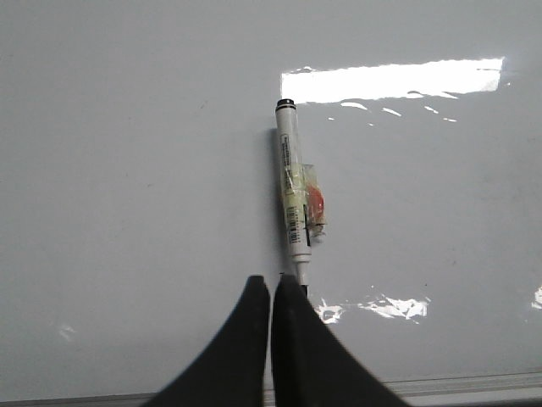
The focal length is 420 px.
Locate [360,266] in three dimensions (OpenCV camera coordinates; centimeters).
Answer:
(6.1, 5.5, 28.7)

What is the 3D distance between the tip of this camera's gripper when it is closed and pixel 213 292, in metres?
0.170

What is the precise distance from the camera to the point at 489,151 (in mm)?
318

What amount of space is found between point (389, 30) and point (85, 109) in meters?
0.250

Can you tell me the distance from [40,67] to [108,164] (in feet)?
0.326

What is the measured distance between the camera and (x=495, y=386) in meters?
0.265

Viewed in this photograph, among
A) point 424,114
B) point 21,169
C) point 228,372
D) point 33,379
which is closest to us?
point 228,372

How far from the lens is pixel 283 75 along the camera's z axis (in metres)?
0.331

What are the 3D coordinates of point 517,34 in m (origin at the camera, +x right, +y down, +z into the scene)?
(0.204, -0.126, 0.349)

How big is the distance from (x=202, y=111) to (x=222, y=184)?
61mm

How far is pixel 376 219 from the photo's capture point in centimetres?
29.8

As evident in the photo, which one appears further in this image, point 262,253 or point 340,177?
point 340,177

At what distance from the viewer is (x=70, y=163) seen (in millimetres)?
302

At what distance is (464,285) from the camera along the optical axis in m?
0.286

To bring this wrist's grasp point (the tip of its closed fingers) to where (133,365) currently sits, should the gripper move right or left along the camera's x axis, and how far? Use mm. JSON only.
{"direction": "left", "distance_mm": 86}

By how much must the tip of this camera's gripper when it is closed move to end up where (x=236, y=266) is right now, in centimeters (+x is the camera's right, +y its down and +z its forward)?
(-2.3, 2.1, 16.7)

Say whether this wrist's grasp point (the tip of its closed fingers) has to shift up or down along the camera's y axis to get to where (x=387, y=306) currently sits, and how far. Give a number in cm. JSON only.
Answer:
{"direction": "down", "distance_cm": 4.7}

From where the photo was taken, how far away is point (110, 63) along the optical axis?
1.078 ft

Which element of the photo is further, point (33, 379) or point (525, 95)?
point (525, 95)

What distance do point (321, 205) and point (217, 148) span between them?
8.8cm

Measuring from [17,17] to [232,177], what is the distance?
0.725ft

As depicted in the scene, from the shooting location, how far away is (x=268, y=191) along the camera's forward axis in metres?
0.301

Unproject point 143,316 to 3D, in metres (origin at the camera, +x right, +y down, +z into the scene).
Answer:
(-0.083, 0.084, 0.271)

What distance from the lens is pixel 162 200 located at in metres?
0.296

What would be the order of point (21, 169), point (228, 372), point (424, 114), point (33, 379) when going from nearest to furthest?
point (228, 372), point (33, 379), point (21, 169), point (424, 114)

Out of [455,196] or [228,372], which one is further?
[455,196]

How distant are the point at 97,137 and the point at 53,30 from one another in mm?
102
